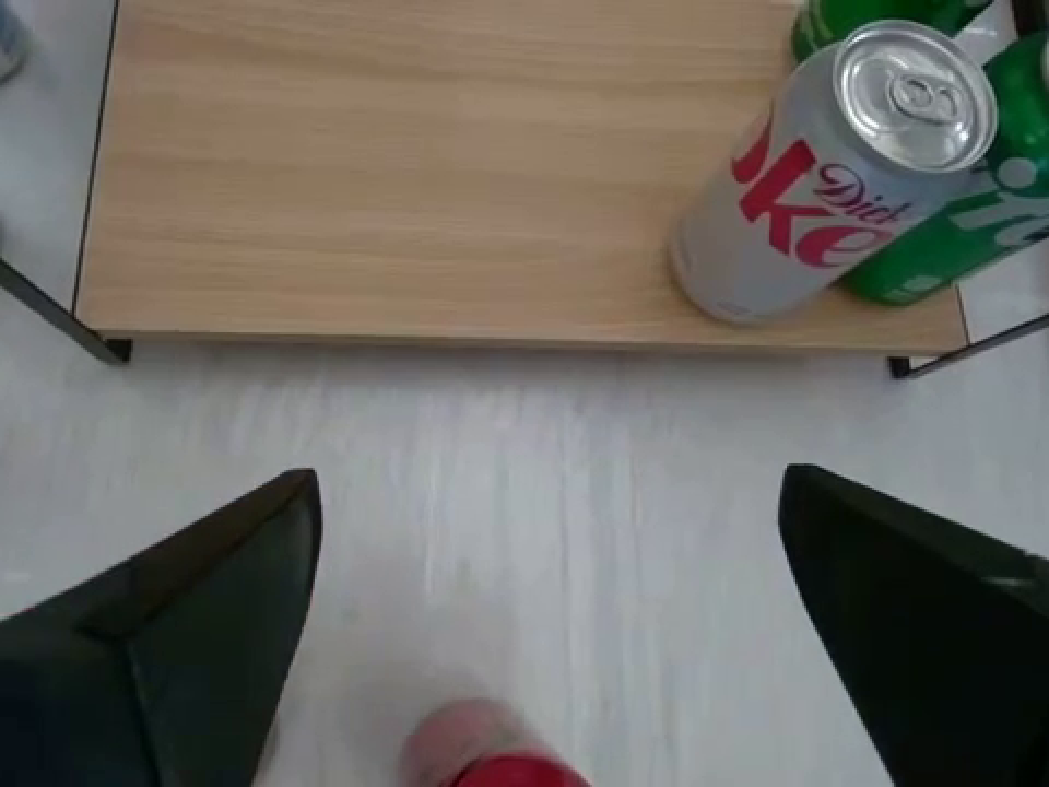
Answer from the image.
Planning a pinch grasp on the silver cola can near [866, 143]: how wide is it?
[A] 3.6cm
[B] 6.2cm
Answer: B
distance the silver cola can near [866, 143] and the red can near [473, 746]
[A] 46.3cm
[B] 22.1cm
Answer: B
